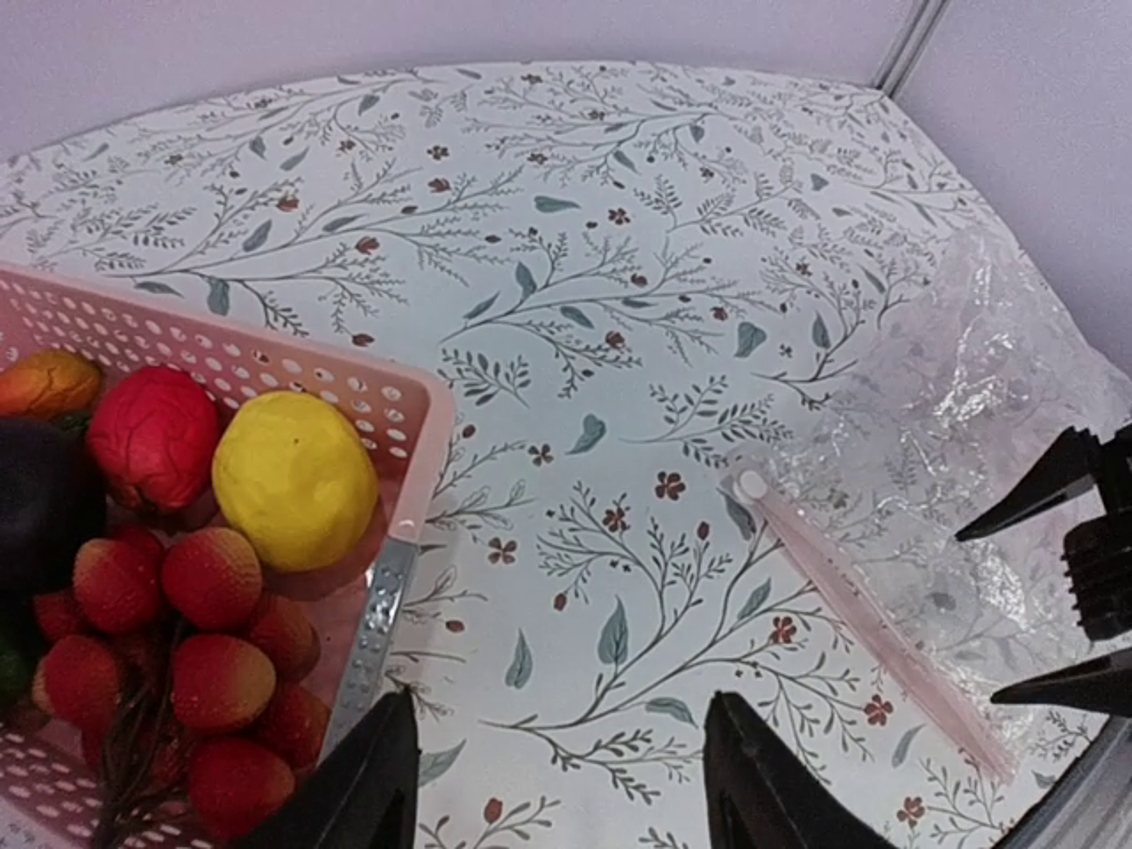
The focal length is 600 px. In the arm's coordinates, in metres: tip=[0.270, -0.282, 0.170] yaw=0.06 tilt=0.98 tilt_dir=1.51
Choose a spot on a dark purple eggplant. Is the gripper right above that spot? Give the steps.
Dark purple eggplant: at (53, 490)
Going straight down, the gripper lands at: (491, 728)
Offset right in the image ~ -0.174 m
Offset up in the image ~ 0.058 m
Image right, in the arm's axes = (cos(yaw), sin(yaw)) = (cos(0.06), sin(0.06)) = (0.998, 0.060)
Image up, in the arm's axes = (-sin(yaw), cos(yaw)) = (-0.060, 0.998)
Move = offset right * image right + offset up * image up = -0.174 * (0.998, 0.060) + 0.058 * (-0.060, 0.998) = (-0.177, 0.047) m
New position = tip + move = (0.270, -0.282) + (-0.177, 0.047) = (0.093, -0.235) m
Length of the move = sqrt((-0.177)**2 + 0.047**2) = 0.183 m
Lined up (within 0.02 m)? 0.183 >= 0.02, so no
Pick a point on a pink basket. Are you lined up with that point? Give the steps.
Pink basket: at (402, 411)
Going straight down, the gripper lands at: (491, 728)
Offset right in the image ~ -0.045 m
Offset up in the image ~ 0.118 m
Image right, in the arm's axes = (cos(yaw), sin(yaw)) = (cos(0.06), sin(0.06)) = (0.998, 0.060)
Image up, in the arm's axes = (-sin(yaw), cos(yaw)) = (-0.060, 0.998)
Move = offset right * image right + offset up * image up = -0.045 * (0.998, 0.060) + 0.118 * (-0.060, 0.998) = (-0.052, 0.115) m
New position = tip + move = (0.270, -0.282) + (-0.052, 0.115) = (0.218, -0.167) m
Length of the move = sqrt((-0.052)**2 + 0.115**2) = 0.126 m
Lined up (within 0.02 m)? 0.126 >= 0.02, so no
